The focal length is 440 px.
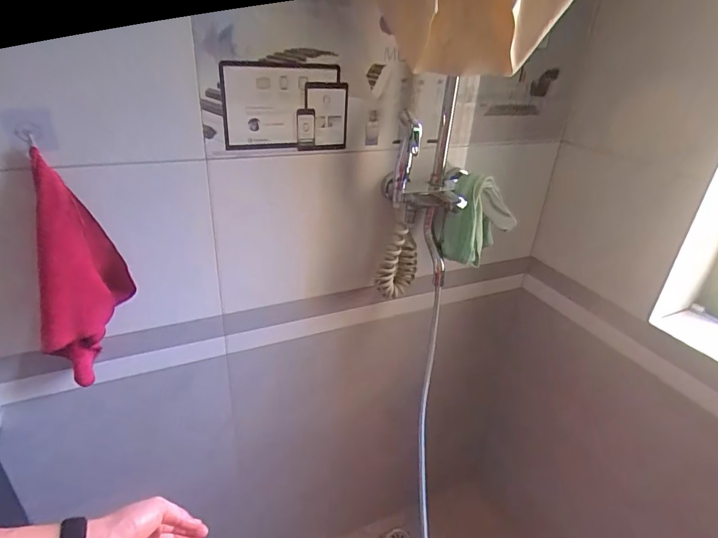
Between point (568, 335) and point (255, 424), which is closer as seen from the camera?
point (255, 424)

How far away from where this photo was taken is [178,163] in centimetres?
69.8

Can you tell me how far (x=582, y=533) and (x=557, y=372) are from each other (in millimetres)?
432

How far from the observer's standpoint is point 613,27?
874 mm

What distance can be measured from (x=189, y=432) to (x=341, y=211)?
0.54 m

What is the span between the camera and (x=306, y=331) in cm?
93.9

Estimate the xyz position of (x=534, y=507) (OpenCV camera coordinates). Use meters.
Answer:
(0.510, 0.697, 1.278)

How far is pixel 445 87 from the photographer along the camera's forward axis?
745 millimetres

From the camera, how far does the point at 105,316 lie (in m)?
0.67

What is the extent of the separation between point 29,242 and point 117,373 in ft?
0.98

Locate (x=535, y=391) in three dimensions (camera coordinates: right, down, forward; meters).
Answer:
(0.515, 0.358, 1.277)

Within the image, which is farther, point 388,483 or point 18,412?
point 388,483

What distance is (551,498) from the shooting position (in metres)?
1.26

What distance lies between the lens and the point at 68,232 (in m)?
0.62

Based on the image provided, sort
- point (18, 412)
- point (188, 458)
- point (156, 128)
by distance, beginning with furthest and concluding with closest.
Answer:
1. point (188, 458)
2. point (18, 412)
3. point (156, 128)

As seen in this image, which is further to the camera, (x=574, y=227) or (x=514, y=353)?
(x=514, y=353)

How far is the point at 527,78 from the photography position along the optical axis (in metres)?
0.84

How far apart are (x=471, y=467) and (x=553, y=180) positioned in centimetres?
91.7

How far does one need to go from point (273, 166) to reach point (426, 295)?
1.708ft

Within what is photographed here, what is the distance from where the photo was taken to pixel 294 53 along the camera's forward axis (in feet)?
2.06

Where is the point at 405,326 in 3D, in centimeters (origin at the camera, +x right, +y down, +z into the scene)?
(11.5, 14.3, 108.5)

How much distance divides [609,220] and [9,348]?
1.25 metres

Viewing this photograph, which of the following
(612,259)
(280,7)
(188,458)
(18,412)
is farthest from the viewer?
(612,259)
